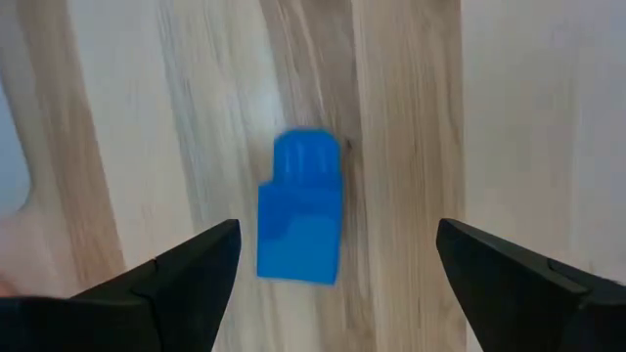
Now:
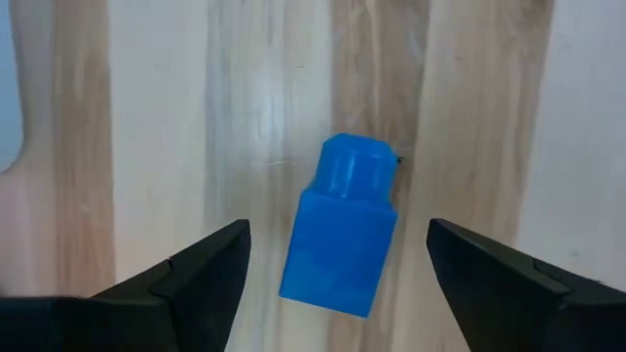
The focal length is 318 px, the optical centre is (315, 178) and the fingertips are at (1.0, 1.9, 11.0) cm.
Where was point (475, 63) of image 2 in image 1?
[400, 47]
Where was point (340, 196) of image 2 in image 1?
[295, 184]
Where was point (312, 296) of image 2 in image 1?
[284, 272]
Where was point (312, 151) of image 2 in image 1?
[270, 149]
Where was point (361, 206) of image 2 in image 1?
[312, 190]
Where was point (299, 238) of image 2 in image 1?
[263, 224]
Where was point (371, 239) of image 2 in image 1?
[324, 216]
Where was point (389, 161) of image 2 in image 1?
[331, 148]
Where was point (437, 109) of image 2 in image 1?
[374, 93]
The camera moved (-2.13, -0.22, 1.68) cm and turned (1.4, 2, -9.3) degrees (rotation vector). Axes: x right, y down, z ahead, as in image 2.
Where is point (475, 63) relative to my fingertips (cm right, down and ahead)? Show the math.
Same point in image 1: (400, 47)
Lens distortion: small
With the camera's turn undone = (400, 47) rotated by (-1.4, -2, 9.3) degrees = (407, 71)
Parallax in x = 407 - 475 = -68 px
Pixels from centre = 407 - 315 = 92 px
Depth = (focal length * move right - pixels from centre * move ahead) / parallax = (318 * (-2.13) - 92 * 1.68) / (-68) = (-677.34 - 154.56) / (-68) = -831.9 / (-68) = 12.2 cm
Right of the camera = (x - centre x) * depth / focal length = (475 - 315) * 12.2 / 318 = 6.1 cm
Down from the camera = (y - centre y) * depth / focal length = (63 - 178) * 12.2 / 318 = -4.4 cm
From the fingertips = (right, down, depth) - fingertips = (6.1, -4.4, 12.2) - (1.0, 1.9, 11.0) = (5.1, -6.3, 1.2) cm
Between the fingers? no
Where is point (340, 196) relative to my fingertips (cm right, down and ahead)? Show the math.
Same point in image 1: (295, 184)
Lens distortion: small
With the camera's turn undone = (295, 184) rotated by (-1.4, -2, 9.3) degrees = (283, 188)
Parallax in x = 283 - 340 = -57 px
Pixels from centre = 283 - 315 = -32 px
Depth = (focal length * move right - pixels from centre * move ahead) / parallax = (318 * (-2.13) - (-32) * 1.68) / (-57) = (-677.34 - (-53.76)) / (-57) = -623.58 / (-57) = 10.9 cm
Right of the camera = (x - centre x) * depth / focal length = (340 - 315) * 10.9 / 318 = 0.9 cm
Down from the camera = (y - centre y) * depth / focal length = (196 - 178) * 10.9 / 318 = 0.6 cm
From the fingertips = (right, down, depth) - fingertips = (0.9, 0.6, 10.9) - (1.0, 1.9, 11.0) = (-0.1, -1.3, -0.1) cm
Between the fingers? maybe
